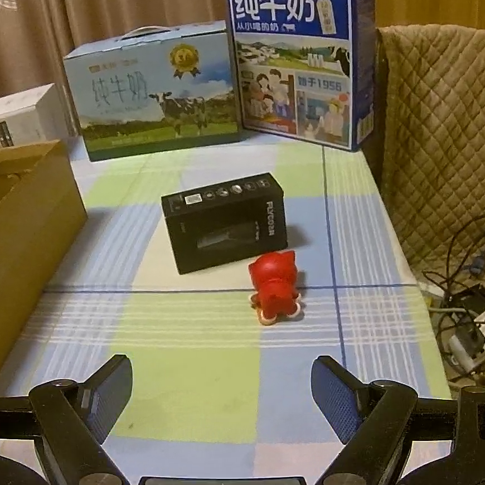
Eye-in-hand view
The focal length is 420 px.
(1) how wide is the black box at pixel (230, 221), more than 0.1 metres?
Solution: no
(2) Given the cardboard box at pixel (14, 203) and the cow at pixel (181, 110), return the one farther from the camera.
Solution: the cow
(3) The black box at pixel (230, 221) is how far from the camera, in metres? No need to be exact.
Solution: 0.43 metres
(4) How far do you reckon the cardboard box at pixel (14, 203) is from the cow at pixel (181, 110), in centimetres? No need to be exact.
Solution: 35 centimetres
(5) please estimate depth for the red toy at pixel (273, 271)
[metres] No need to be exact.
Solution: 0.40 metres
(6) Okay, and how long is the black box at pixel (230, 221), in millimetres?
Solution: 125 millimetres
